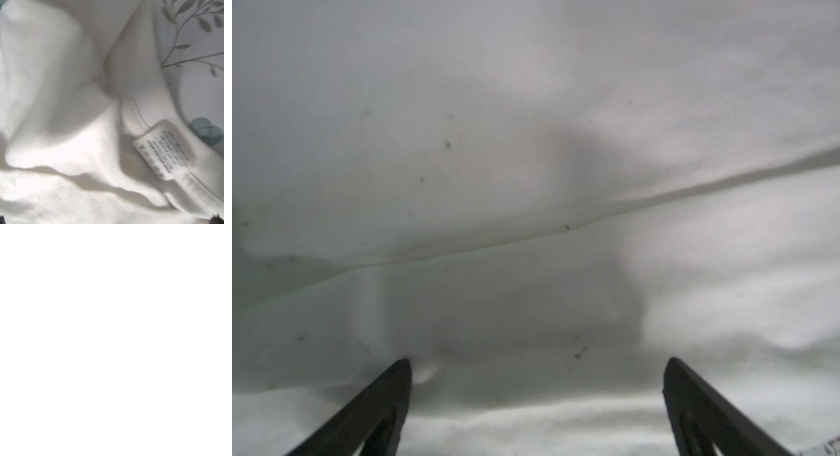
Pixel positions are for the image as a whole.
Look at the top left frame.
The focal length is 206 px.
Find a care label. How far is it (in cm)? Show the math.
Position in the image: (163, 149)
Edges: (149, 130), (182, 173)
Size in the image = √((182 - 149)² + (173 - 130)²) = 54 px
True size ≈ 3.2 cm
Depth = focal length · true size / size in the image = 206 · 3.2 / 54 = 12.2 cm
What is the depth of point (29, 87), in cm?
12.7
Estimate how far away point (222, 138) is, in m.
0.116
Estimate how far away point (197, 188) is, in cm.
12.2
